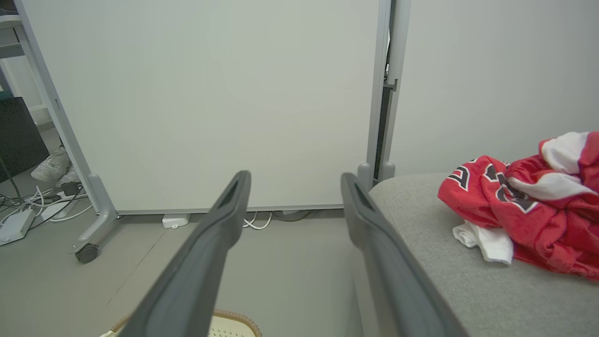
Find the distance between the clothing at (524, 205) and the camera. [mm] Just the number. 235
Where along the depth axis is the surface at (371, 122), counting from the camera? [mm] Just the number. 692
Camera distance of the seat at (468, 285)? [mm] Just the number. 236
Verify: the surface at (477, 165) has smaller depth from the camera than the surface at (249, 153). Yes.
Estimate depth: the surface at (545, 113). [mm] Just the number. 658
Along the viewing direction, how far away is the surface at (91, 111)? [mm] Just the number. 692
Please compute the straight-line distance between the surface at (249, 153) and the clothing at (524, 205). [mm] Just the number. 654
